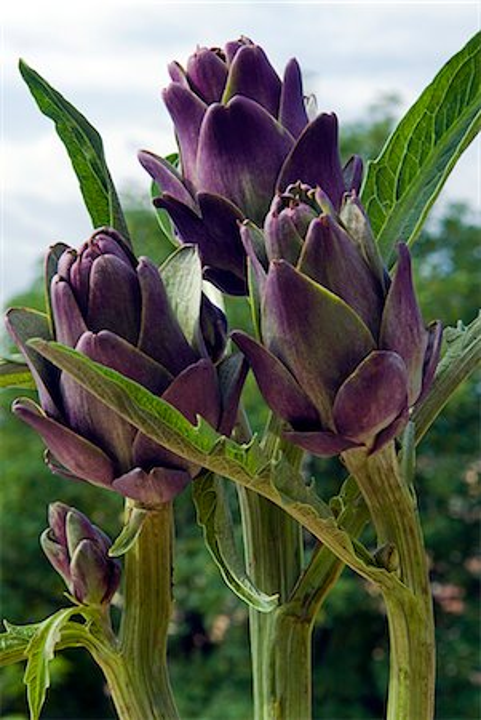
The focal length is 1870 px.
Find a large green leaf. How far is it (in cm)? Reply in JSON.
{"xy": [218, 455], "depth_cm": 55.3}
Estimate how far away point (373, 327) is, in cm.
56.1
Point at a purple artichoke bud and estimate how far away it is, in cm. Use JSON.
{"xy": [131, 348], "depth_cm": 56.0}
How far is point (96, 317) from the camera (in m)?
0.569
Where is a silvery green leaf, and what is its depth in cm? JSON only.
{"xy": [226, 541], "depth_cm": 59.5}
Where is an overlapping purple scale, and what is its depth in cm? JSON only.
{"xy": [307, 324], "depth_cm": 55.1}
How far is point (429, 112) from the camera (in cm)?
64.6
